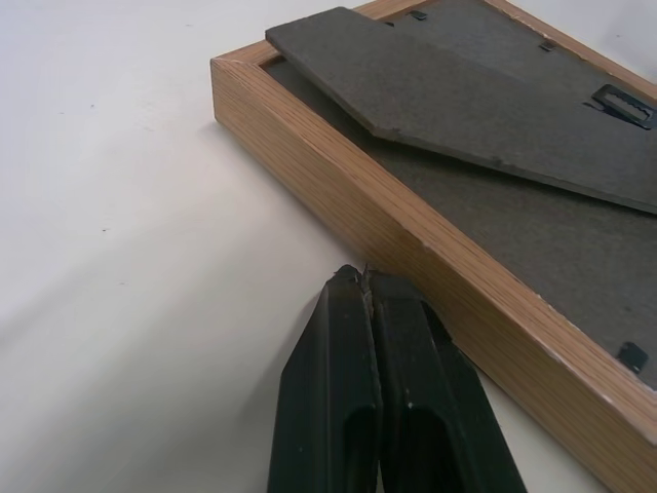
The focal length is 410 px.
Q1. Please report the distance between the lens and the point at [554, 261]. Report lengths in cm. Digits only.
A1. 9.4

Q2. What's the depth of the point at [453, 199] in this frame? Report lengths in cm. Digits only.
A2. 9.7

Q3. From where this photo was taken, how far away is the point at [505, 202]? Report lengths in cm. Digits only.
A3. 9.9

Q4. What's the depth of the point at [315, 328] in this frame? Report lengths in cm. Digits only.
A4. 7.3

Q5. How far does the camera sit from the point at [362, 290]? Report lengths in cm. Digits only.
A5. 8.4

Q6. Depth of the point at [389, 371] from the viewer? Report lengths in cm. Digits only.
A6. 6.0

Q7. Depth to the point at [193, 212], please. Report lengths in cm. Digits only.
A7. 11.1

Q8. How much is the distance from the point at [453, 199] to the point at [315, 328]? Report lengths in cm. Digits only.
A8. 4.7

